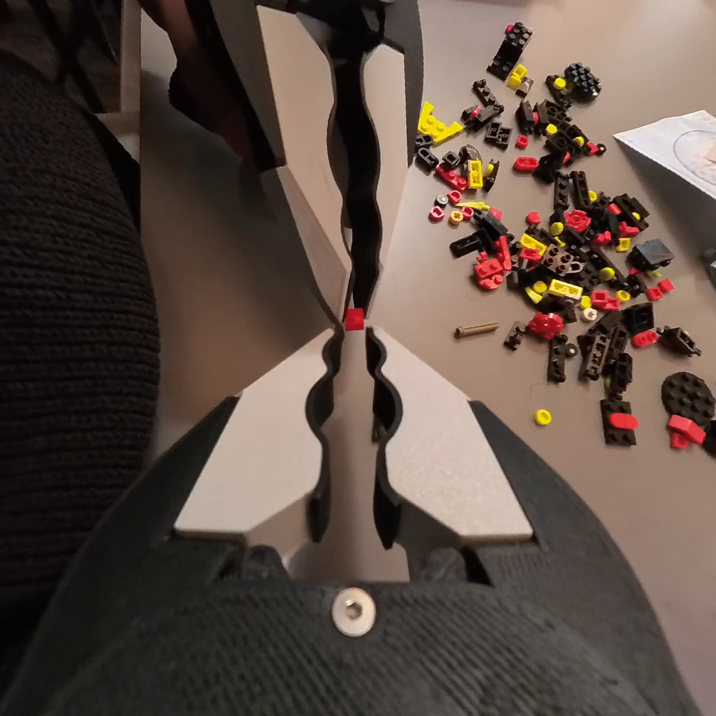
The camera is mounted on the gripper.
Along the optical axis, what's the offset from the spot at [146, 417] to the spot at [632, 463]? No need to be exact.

0.06 meters

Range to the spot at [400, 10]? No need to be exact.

0.14 meters

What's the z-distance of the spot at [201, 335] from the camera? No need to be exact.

0.18 meters

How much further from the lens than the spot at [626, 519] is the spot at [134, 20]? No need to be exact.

0.05 meters

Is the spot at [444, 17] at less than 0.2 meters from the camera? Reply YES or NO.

NO

